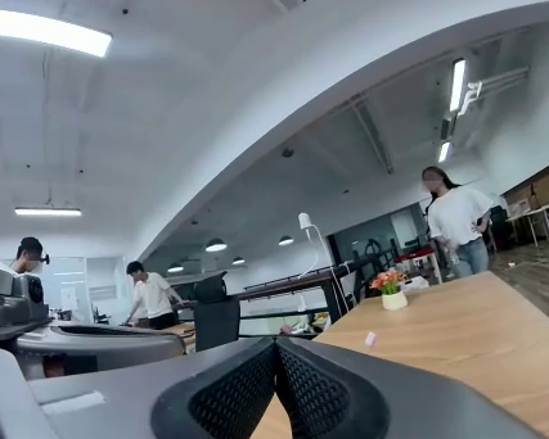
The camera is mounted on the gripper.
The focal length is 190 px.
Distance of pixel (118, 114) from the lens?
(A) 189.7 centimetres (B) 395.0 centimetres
(A) 189.7 centimetres
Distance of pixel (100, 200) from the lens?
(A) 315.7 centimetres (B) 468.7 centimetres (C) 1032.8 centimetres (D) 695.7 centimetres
(A) 315.7 centimetres
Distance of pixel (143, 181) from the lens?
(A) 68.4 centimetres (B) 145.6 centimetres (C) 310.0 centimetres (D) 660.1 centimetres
(C) 310.0 centimetres
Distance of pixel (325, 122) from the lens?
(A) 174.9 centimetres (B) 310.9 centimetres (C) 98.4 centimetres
(B) 310.9 centimetres
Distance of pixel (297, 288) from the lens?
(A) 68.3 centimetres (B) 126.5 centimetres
(B) 126.5 centimetres
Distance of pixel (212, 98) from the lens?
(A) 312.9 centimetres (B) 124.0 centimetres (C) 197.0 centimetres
(C) 197.0 centimetres
